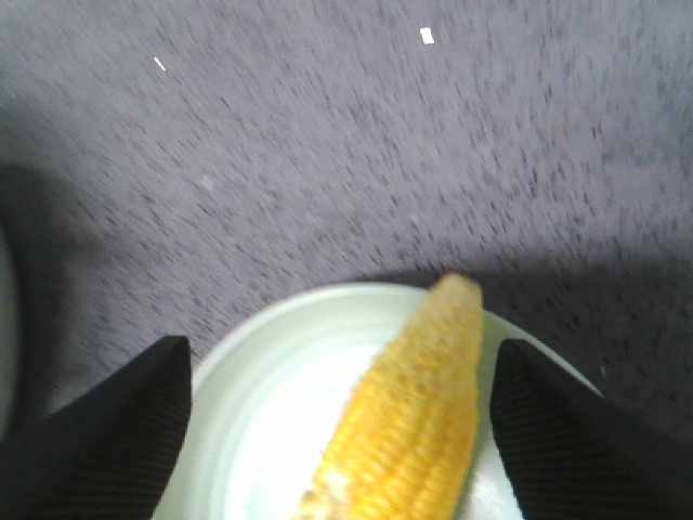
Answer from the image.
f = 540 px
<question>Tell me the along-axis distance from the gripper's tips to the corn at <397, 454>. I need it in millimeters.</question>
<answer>18 mm.</answer>
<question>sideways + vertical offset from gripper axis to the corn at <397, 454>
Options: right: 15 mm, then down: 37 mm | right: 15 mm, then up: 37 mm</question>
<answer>right: 15 mm, then down: 37 mm</answer>
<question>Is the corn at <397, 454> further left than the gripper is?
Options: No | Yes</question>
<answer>No</answer>
